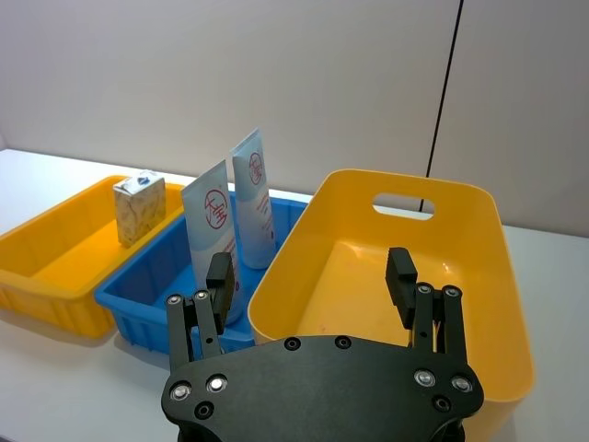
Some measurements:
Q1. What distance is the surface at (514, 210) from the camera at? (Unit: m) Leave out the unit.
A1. 0.585

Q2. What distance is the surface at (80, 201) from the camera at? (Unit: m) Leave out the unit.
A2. 0.488

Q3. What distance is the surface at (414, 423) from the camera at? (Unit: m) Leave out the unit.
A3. 0.096

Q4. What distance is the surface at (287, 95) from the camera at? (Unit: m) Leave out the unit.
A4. 0.593

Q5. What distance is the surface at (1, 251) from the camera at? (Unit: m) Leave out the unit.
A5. 0.409

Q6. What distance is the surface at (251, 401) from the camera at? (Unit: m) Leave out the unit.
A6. 0.098

